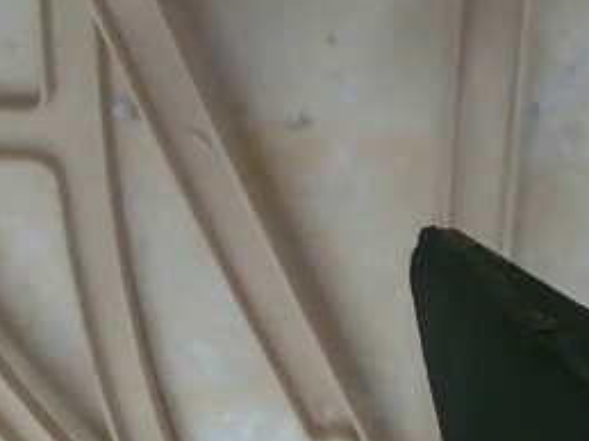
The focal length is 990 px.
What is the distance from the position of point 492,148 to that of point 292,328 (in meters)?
0.07

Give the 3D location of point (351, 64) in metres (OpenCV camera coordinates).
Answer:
(0.013, -0.036, 0.226)

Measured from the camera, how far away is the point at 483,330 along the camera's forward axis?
4.73 inches

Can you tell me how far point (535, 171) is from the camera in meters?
0.23

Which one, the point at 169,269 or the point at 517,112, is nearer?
the point at 517,112

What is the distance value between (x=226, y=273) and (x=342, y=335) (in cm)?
3.4

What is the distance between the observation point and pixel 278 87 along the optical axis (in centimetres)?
23.2

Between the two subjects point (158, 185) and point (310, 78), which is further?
point (158, 185)

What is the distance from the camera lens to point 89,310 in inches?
10.77

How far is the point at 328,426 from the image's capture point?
280 mm

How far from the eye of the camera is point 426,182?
0.24 metres

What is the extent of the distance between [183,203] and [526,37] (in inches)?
3.67

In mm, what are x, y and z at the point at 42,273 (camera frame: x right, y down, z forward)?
(-70, 15, 271)

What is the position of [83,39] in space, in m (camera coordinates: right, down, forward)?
(-0.052, -0.044, 0.233)

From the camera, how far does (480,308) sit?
0.12 metres

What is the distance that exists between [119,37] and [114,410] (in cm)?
11.6

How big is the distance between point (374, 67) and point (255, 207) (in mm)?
48

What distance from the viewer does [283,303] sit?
0.26m

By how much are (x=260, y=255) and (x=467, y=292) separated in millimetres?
133

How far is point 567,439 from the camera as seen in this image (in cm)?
9.8
